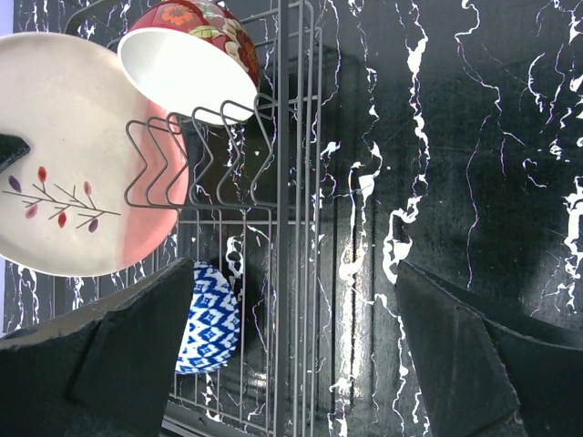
### Tool tip moves 8 centimetres along its heading. Still short of the red-flowered cream bowl at <187, 55> afterwards?
yep

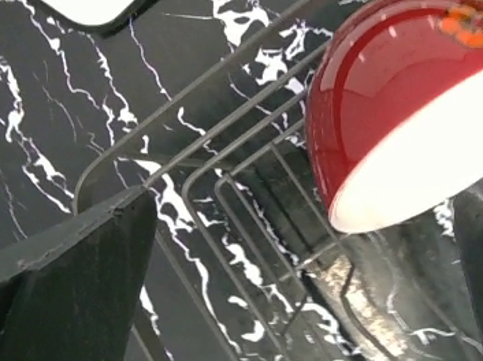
### Tool tip moves 2.6 centimetres along its heading. Still short of the red-flowered cream bowl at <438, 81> afterwards?
yep

